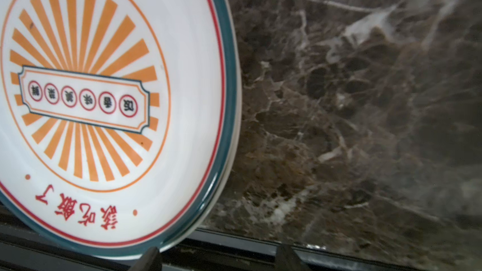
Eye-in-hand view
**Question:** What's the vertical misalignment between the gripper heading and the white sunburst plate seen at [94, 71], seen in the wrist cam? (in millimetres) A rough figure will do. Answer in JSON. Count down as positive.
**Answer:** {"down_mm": -75}

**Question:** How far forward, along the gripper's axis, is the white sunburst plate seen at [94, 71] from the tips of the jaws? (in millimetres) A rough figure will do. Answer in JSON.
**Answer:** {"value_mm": 48}

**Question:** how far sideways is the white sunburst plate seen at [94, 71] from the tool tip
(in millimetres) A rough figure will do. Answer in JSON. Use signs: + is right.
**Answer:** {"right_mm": -67}

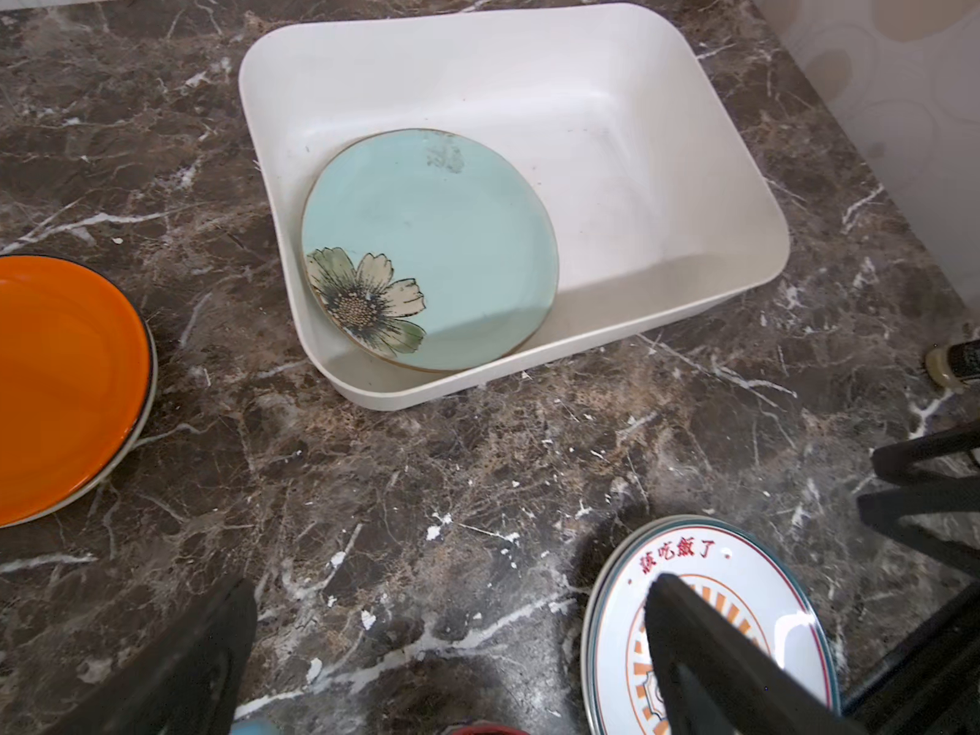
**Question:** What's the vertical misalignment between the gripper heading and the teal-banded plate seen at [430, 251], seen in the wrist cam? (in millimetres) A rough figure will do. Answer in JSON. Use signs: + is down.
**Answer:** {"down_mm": -20}

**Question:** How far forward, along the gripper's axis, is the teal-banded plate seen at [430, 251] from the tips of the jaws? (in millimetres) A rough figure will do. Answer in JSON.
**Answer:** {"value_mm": 262}

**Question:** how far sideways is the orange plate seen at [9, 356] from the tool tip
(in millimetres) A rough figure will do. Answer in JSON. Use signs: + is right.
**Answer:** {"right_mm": -266}

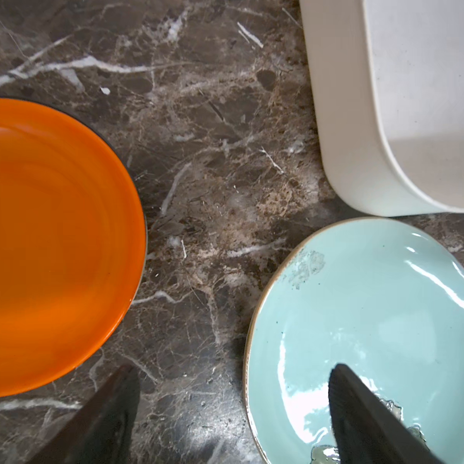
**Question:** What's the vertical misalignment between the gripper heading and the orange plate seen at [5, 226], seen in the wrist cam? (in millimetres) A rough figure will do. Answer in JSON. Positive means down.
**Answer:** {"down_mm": -21}

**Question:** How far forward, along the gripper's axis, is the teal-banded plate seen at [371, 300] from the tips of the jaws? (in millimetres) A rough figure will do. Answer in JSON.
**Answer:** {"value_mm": 99}

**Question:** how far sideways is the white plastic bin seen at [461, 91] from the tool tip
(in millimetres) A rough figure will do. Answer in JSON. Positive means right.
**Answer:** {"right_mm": 214}

